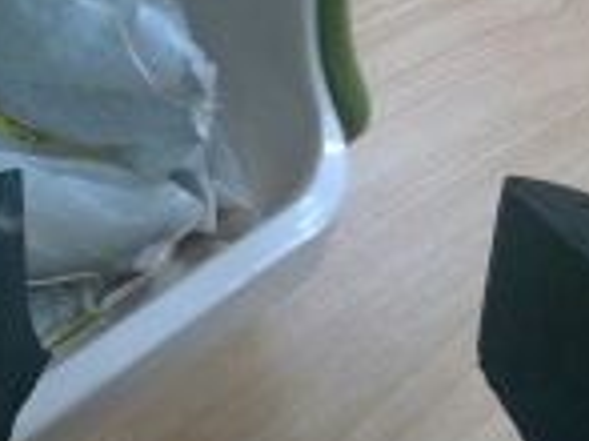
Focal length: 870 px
Of the surface at column 422, row 34 and the surface at column 58, row 346, is the latter farther from the camera? (Y/N)
Answer:
N
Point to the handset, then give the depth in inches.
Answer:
I can't find the handset in this picture.
Say whether the surface at column 134, row 406 sits closer to the lens than the surface at column 526, row 254 does. (Y/N)
Answer:
N
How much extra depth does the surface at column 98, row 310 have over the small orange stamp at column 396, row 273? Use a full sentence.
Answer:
This image doesn't seem to have a small orange stamp in it.
